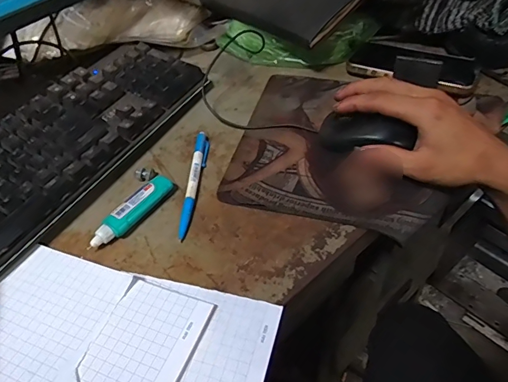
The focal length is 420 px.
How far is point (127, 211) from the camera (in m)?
0.375
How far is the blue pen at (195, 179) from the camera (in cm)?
41.4
